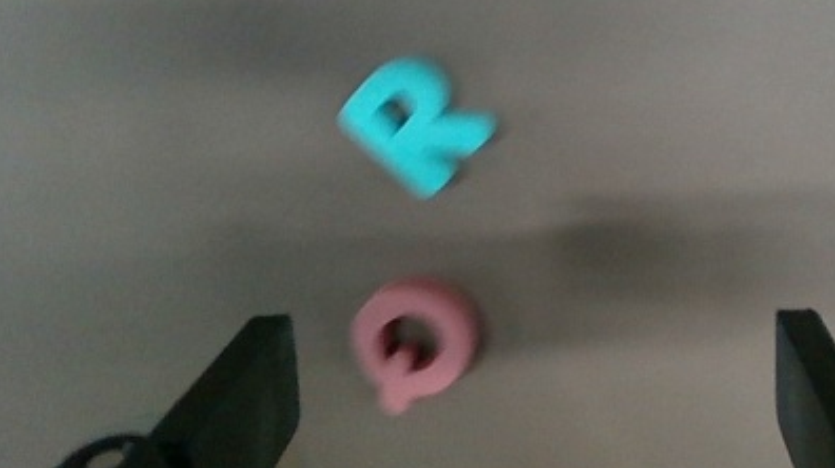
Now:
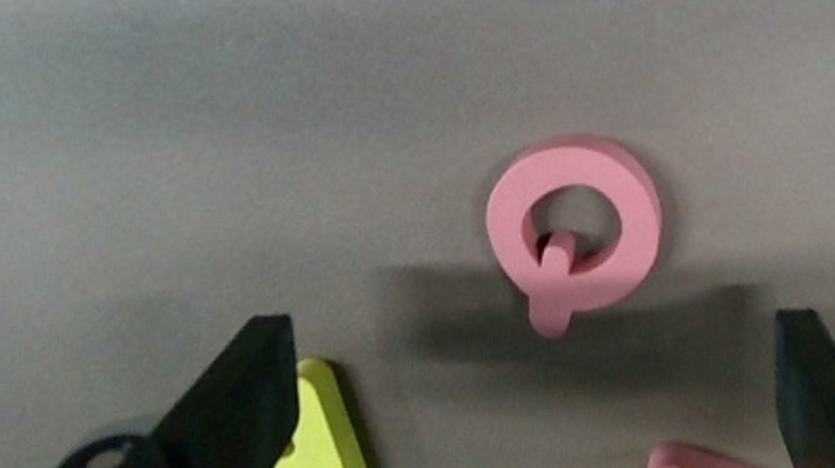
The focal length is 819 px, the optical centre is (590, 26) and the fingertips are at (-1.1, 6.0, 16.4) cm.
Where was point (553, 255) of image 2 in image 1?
[398, 359]
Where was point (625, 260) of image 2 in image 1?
[447, 363]
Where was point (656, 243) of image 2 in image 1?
[466, 354]
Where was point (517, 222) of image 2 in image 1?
[372, 337]
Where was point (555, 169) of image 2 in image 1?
[400, 302]
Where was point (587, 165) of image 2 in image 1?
[422, 300]
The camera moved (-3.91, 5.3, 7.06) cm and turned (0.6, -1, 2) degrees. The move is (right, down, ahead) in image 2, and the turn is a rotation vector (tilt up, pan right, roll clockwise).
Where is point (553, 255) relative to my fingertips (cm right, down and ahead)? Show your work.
In image 1: (398, 359)
Lens distortion: small
Corrected for the turn = (398, 359) rotated by (-0.6, 1, -2) degrees = (424, 374)
Shift in x = 424 − 553 = -129 px
Pixels from centre = 424 − 590 = -166 px
Depth = (focal length × move right − pixels from centre × move ahead) ÷ shift = (819 × (-3.91) − (-166) × 7.06) ÷ (-129) = (-3202.29 − (-1171.96)) ÷ (-129) = -2030.33 ÷ (-129) = 15.7 cm
Right of the camera = (x − centre x) × depth ÷ focal length = (553 − 590) × 15.7 ÷ 819 = -0.7 cm
Down from the camera = (y − centre y) × depth ÷ focal length = (255 − 26) × 15.7 ÷ 819 = 4.4 cm
From the fingertips = (right, down, depth) − fingertips = (-0.7, 4.4, 15.7) − (-1.1, 6.0, 16.4) = (0.4, -1.6, -0.7) cm
Would the fingertips close on that exact spot? maybe
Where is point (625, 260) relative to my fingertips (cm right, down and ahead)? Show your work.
In image 1: (447, 363)
Lens distortion: small
Corrected for the turn = (447, 363) rotated by (-0.6, 1, -2) degrees = (473, 377)
Shift in x = 473 − 625 = -152 px
Pixels from centre = 473 − 590 = -117 px
Depth = (focal length × move right − pixels from centre × move ahead) ÷ shift = (819 × (-3.91) − (-117) × 7.06) ÷ (-152) = (-3202.29 − (-826.02)) ÷ (-152) = -2376.27 ÷ (-152) = 15.6 cm
Right of the camera = (x − centre x) × depth ÷ focal length = (625 − 590) × 15.6 ÷ 819 = 0.7 cm
Down from the camera = (y − centre y) × depth ÷ focal length = (260 − 26) × 15.6 ÷ 819 = 4.5 cm
From the fingertips = (right, down, depth) − fingertips = (0.7, 4.5, 15.6) − (-1.1, 6.0, 16.4) = (1.8, -1.5, -0.8) cm
Would the fingertips close on that exact spot? maybe
